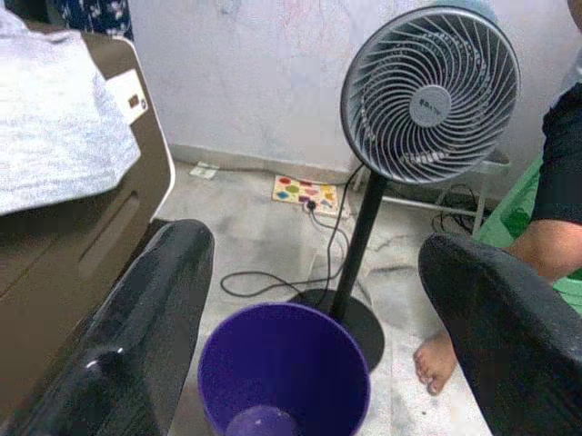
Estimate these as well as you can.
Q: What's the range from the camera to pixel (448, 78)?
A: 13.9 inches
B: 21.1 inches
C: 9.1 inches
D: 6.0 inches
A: B
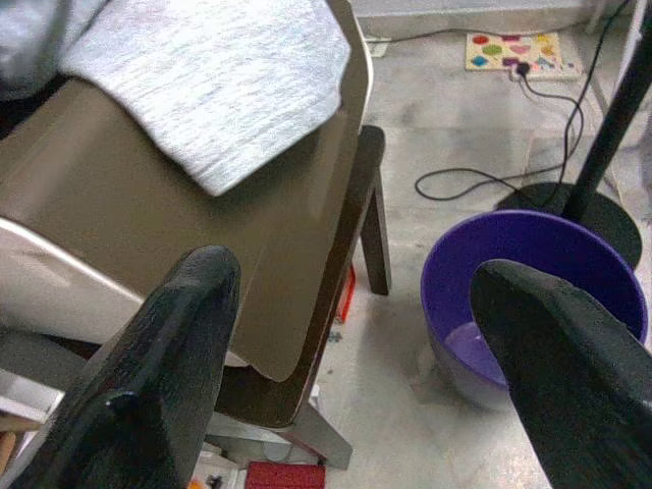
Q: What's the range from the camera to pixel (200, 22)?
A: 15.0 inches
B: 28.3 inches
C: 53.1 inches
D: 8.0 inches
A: D
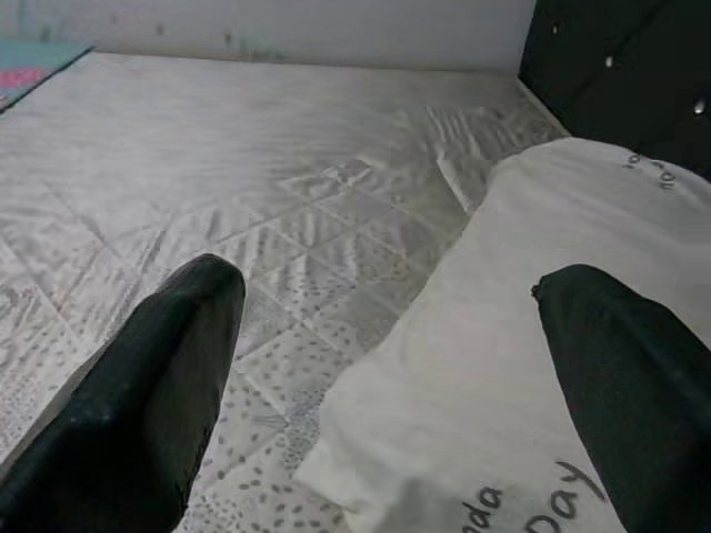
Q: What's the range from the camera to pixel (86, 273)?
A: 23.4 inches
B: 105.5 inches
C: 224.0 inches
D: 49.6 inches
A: A
